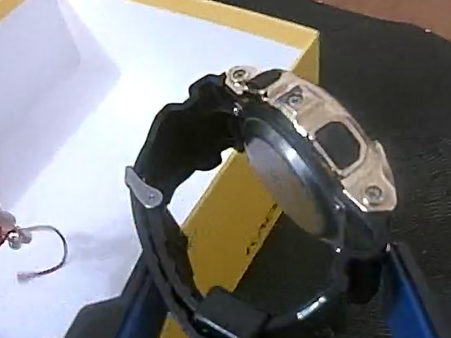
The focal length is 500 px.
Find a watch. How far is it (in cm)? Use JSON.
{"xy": [308, 151], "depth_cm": 10.1}
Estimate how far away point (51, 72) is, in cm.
40.1
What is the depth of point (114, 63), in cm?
40.8
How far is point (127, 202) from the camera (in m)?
0.336
